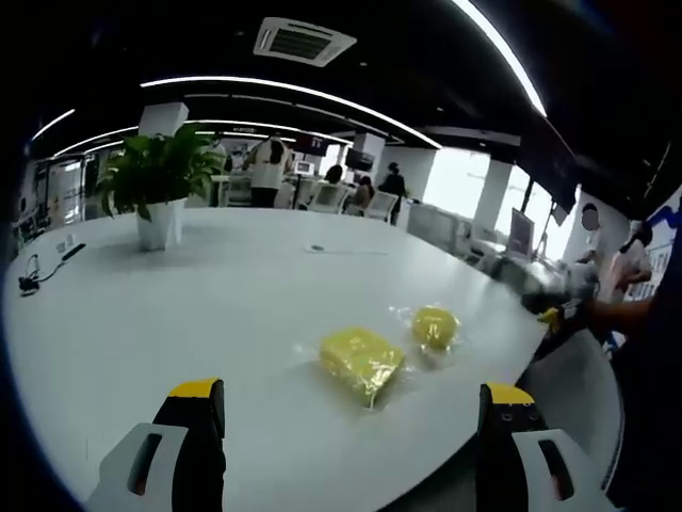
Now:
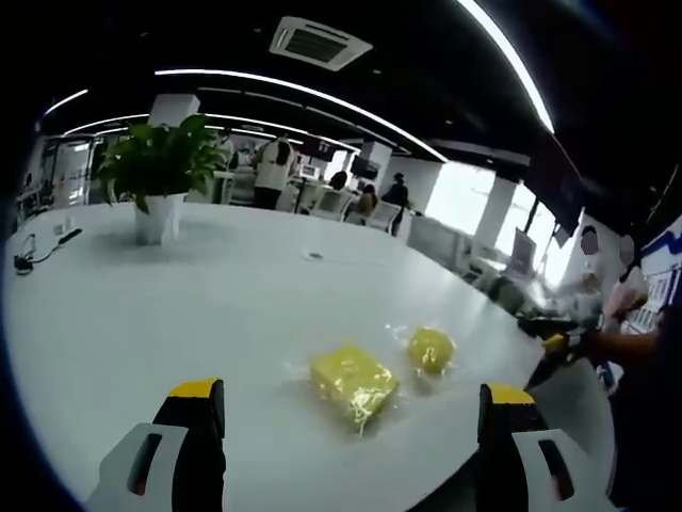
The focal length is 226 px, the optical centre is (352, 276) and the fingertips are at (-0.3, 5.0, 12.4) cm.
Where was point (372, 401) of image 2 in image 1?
[381, 375]
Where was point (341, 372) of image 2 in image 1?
[349, 350]
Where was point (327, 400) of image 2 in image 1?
[337, 376]
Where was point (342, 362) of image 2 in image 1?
[350, 340]
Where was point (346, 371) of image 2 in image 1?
[354, 349]
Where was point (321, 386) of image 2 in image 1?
[330, 364]
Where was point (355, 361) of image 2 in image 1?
[362, 339]
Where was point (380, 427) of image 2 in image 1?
[389, 400]
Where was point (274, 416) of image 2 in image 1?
[285, 397]
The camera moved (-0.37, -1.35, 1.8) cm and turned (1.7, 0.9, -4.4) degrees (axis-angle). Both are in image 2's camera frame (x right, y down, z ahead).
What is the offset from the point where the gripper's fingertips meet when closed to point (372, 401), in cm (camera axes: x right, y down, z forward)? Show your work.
Same point in image 1: (381, 375)
Lens distortion: too large to triangulate
Estimated depth ~ 21.0 cm
Right of the camera ~ 2.1 cm
Down from the camera ~ 13.0 cm
Offset = (right, down, depth) - fingertips = (2.1, 13.0, 21.0) - (-0.3, 5.0, 12.4) = (2.4, 8.0, 8.6) cm
Between the fingers? no
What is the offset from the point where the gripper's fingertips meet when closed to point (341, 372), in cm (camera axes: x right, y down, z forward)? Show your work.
Same point in image 1: (349, 350)
Lens distortion: too large to triangulate
Estimated depth ~ 23.4 cm
Right of the camera ~ -1.2 cm
Down from the camera ~ 10.6 cm
Offset = (right, down, depth) - fingertips = (-1.2, 10.6, 23.4) - (-0.3, 5.0, 12.4) = (-0.9, 5.6, 11.0) cm
Between the fingers? no
